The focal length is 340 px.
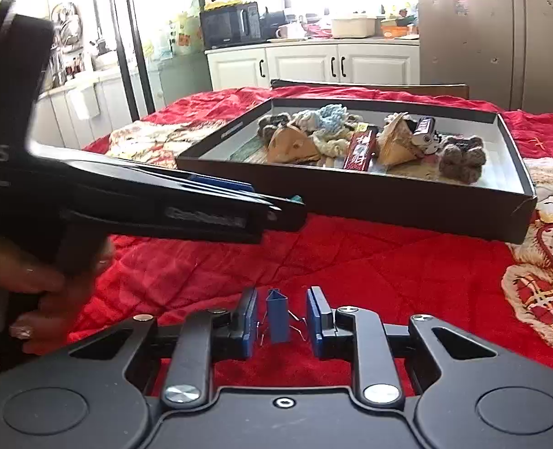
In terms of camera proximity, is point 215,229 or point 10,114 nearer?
point 10,114

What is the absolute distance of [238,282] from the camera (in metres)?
0.228

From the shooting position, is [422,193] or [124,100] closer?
[422,193]

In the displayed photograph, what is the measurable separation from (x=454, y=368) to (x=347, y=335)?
0.037 metres

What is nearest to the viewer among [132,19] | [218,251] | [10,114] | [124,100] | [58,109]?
[10,114]

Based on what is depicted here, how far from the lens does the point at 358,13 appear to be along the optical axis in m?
1.580

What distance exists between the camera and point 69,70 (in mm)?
3043

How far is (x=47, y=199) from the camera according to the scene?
105 millimetres

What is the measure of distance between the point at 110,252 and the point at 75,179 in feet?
0.216

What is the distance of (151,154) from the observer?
468 millimetres

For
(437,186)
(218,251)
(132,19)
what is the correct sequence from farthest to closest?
(132,19), (218,251), (437,186)

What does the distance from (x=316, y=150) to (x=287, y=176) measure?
0.101m

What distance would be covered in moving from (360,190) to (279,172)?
6.9 centimetres

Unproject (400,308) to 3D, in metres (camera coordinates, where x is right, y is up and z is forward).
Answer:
(0.073, -0.050, 0.187)

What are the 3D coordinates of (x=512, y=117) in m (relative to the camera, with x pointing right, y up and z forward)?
(0.384, 0.172, 0.435)

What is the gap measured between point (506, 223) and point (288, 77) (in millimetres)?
1887

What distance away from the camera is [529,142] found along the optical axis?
13.73 inches

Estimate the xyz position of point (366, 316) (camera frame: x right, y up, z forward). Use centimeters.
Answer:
(2.6, -2.6, 9.2)

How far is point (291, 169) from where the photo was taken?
0.891ft

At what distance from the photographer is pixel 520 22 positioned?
2.840ft

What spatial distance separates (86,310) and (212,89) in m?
2.334

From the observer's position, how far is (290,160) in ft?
1.160

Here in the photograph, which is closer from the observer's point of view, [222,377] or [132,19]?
[222,377]
